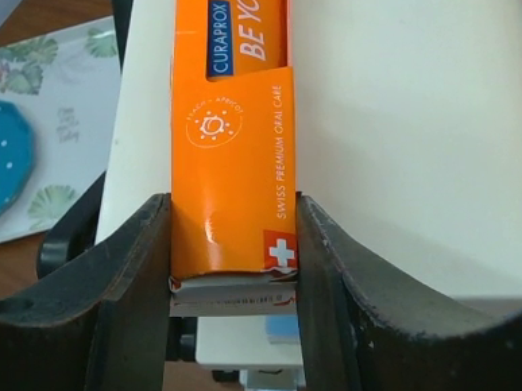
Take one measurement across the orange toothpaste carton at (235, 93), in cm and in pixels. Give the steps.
Physical size ≈ 3.5 cm
Edges: (171, 93), (293, 93)
Size in the image = 293 - 171 = 122 px
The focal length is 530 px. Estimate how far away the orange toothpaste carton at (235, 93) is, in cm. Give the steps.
Depth = focal length · physical size / size in the image = 530 · 3.5 / 122 = 15.2 cm
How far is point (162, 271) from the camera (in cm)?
11.6
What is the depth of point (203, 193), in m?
0.141
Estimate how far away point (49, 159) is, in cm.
69.5
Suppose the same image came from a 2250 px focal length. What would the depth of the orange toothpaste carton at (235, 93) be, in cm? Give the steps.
Depth = focal length · physical size / size in the image = 2250 · 3.5 / 122 = 64.5 cm
